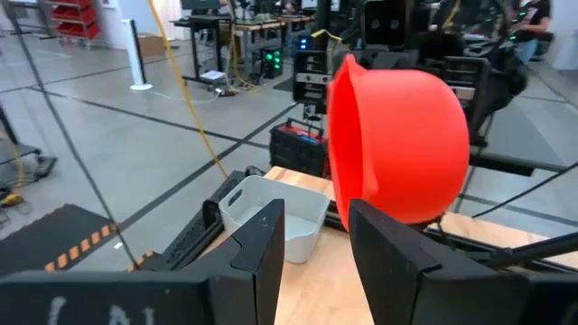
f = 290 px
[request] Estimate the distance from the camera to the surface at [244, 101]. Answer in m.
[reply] 3.90 m.
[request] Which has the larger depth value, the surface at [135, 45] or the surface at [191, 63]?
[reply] The surface at [191, 63].
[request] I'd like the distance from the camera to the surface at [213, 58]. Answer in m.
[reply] 5.00 m.
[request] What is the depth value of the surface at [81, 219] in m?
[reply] 1.83 m.
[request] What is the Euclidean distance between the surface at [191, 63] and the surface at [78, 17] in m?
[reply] 2.74 m.
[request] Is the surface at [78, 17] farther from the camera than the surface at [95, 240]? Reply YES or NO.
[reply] YES.
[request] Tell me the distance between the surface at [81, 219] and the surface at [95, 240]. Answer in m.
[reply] 0.26 m.
